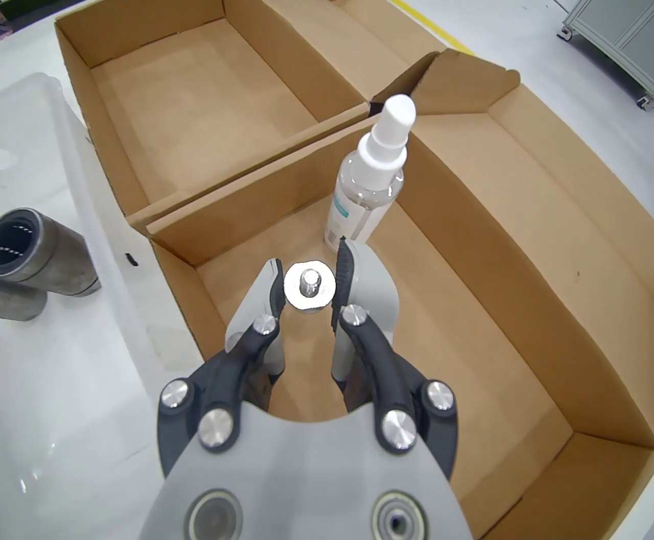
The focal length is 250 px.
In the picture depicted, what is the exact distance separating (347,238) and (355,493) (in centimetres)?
15.9

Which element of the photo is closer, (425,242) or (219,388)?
(219,388)

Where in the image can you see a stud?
(309,287)

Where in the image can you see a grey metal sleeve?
[38,255]

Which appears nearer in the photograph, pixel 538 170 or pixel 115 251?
pixel 115 251

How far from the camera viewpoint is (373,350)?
0.253 ft

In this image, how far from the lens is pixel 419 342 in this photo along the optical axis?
20.8 centimetres

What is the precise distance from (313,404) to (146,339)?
133mm

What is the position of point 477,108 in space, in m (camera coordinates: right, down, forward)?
(0.195, -0.181, 0.276)

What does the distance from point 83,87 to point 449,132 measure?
0.368 metres

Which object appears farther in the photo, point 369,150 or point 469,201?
point 469,201

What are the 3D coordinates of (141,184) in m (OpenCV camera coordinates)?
(-0.178, -0.077, 0.245)

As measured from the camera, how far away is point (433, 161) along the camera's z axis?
193 millimetres

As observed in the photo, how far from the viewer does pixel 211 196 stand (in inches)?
6.70

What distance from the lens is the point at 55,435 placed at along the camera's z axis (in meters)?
0.176

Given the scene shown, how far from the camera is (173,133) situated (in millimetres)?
267

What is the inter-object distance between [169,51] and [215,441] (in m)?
0.447

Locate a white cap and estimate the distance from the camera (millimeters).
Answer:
(372, 174), 128 millimeters

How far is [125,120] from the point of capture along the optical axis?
0.271 meters

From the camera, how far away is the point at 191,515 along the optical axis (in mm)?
43
